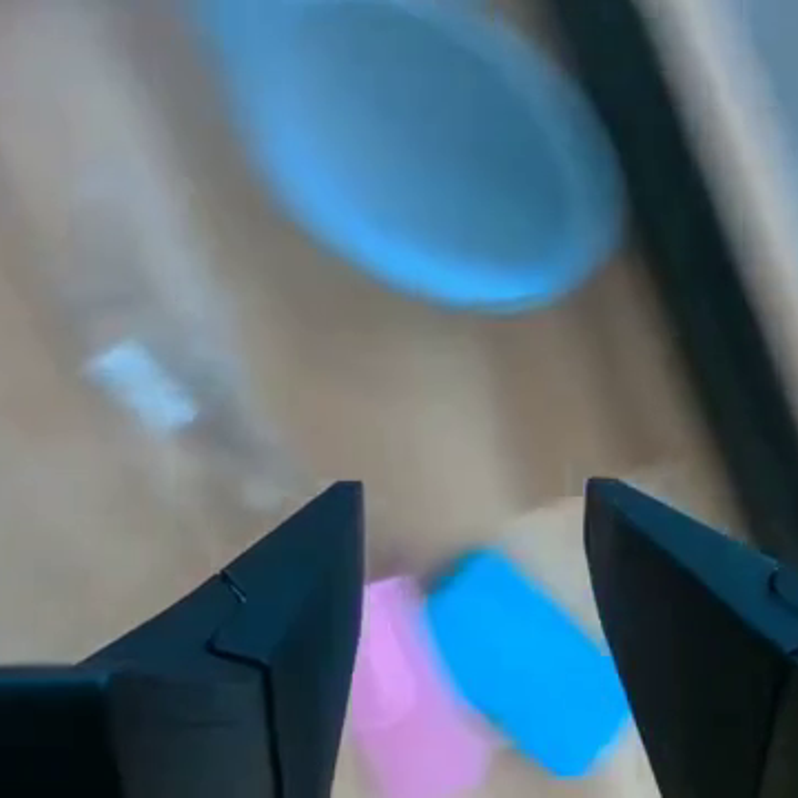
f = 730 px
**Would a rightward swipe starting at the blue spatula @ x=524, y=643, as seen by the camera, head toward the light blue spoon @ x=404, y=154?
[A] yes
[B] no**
B

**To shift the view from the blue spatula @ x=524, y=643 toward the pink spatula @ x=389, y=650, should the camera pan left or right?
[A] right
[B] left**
B

